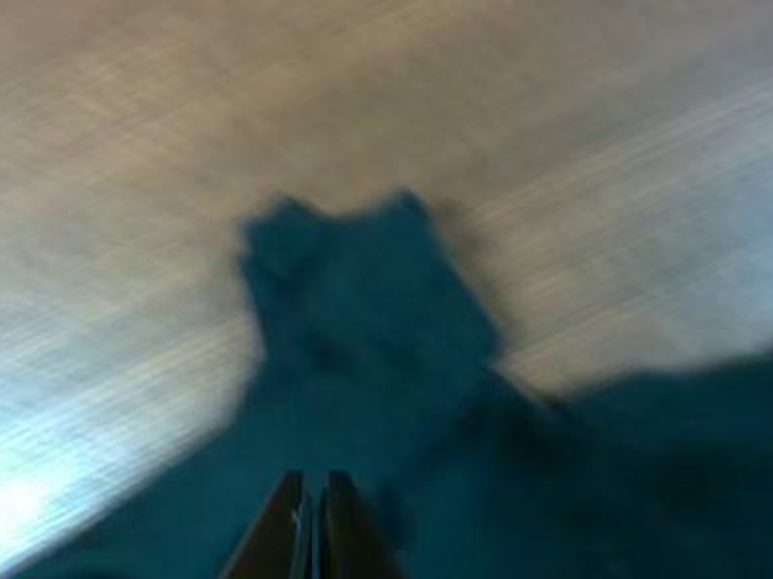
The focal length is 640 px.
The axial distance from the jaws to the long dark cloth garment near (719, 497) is 0.04 m.
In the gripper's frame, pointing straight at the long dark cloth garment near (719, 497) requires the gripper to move down.
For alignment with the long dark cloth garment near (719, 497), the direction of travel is right.
